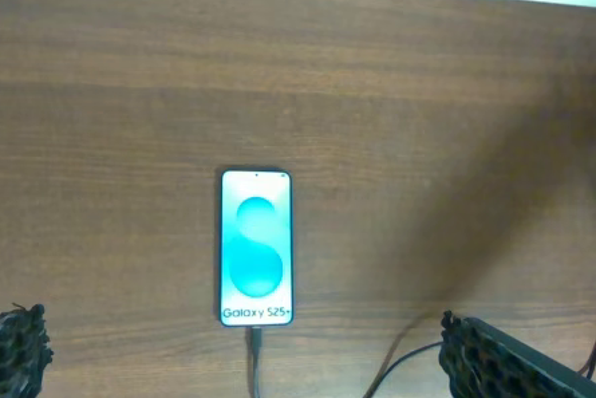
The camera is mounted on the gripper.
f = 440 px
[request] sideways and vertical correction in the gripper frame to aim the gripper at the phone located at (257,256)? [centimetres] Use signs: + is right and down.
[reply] (0.4, 19.1)
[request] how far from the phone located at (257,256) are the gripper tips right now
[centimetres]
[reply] 35.3
